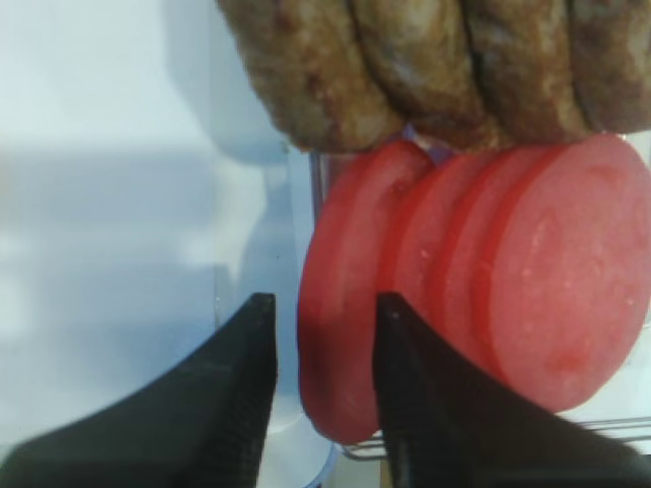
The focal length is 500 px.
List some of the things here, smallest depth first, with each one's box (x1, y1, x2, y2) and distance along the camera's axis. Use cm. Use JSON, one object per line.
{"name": "brown sausage", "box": [217, 0, 403, 152], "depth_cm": 8.5}
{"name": "brown sausage", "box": [351, 0, 509, 150], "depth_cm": 9.4}
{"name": "brown sausage", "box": [464, 0, 590, 143], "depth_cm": 9.8}
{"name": "brown sausage", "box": [571, 0, 651, 132], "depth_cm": 9.8}
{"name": "red tomato slice", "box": [298, 141, 433, 444], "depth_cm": 11.0}
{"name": "red tomato slice", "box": [377, 154, 495, 324], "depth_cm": 12.8}
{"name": "red tomato slice", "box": [426, 147, 554, 373], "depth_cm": 13.0}
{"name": "red tomato slice", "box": [472, 134, 651, 411], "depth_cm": 14.2}

